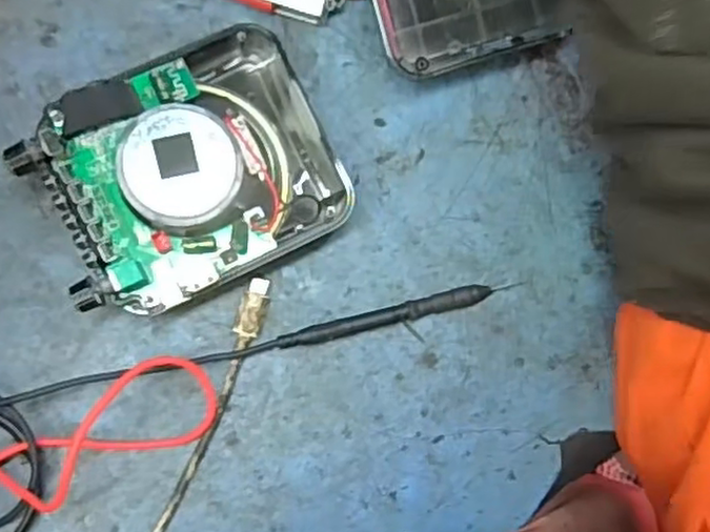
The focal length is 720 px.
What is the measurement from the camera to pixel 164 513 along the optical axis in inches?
12.20

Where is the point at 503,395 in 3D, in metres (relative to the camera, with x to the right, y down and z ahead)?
(0.071, 0.062, 0.333)

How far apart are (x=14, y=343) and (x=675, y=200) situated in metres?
0.277

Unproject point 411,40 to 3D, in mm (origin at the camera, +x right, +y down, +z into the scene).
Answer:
(28, -104, 340)

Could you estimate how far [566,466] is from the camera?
0.335m

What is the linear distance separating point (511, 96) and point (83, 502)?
270mm

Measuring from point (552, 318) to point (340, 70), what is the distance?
0.155 m

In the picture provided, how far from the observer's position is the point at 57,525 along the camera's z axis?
307 millimetres

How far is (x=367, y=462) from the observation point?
1.060 feet

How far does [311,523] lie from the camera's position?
0.317 meters

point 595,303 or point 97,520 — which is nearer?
point 97,520

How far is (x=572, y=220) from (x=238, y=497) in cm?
20.5

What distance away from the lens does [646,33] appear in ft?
0.796

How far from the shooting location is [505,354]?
33.6cm

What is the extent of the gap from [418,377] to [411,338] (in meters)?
0.019

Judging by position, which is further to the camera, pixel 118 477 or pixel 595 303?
pixel 595 303

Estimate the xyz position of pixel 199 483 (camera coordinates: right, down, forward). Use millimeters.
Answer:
(-68, 97, 314)

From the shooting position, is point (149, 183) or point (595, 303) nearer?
point (149, 183)

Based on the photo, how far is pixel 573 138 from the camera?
13.84 inches

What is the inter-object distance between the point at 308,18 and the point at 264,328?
0.142 meters

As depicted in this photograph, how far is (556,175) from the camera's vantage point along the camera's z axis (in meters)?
0.348
